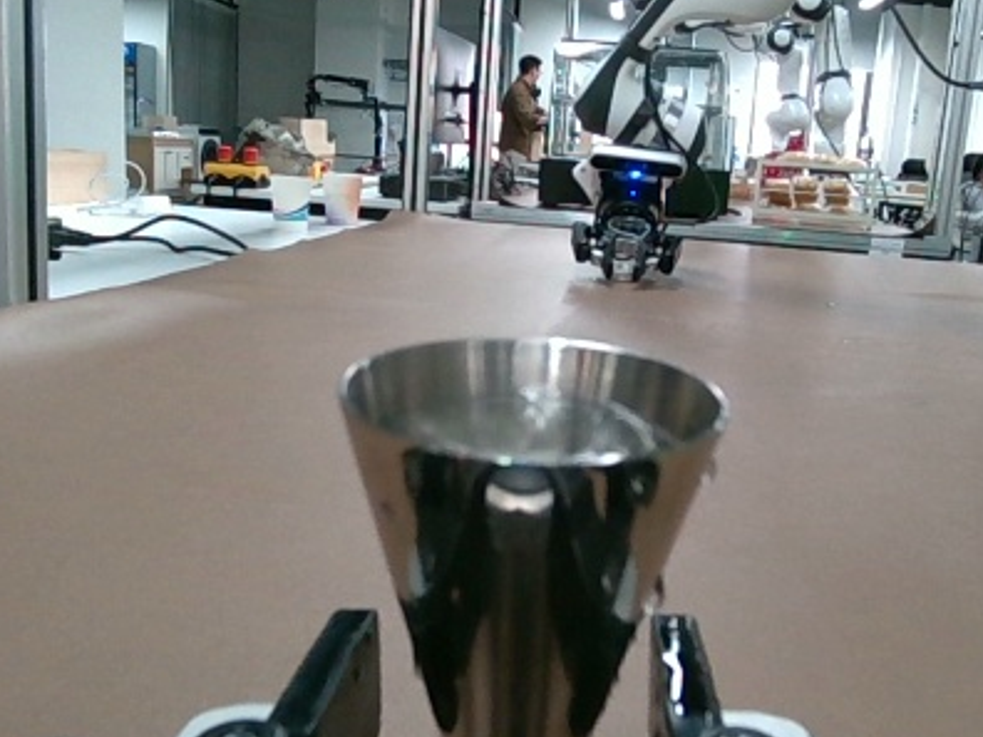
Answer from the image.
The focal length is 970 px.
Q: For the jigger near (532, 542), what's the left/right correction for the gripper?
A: 0.6 cm right, roughly.
